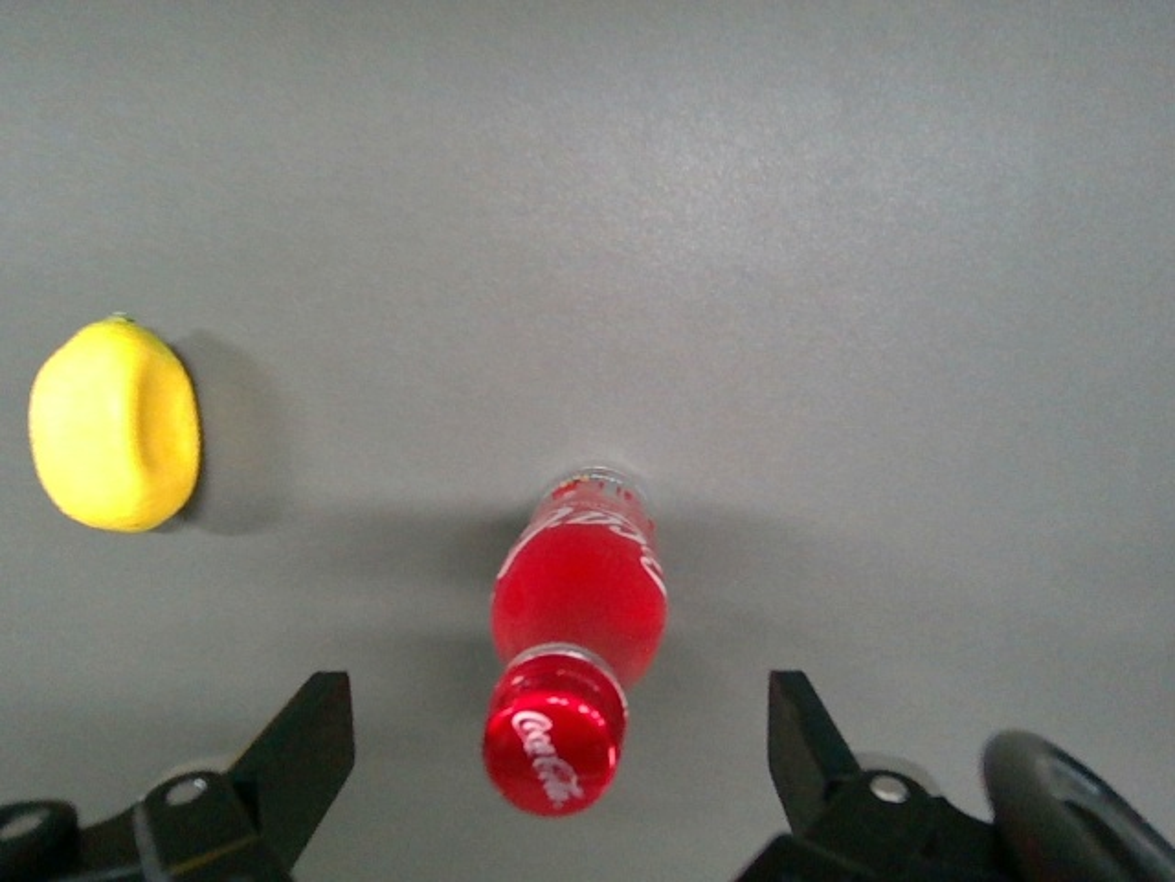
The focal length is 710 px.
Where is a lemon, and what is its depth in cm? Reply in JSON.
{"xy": [112, 403], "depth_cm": 26.3}
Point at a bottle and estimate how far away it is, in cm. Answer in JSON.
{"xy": [577, 607], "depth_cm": 16.8}
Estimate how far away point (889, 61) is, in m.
0.279
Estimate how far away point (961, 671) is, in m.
0.312
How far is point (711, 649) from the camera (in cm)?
31.4
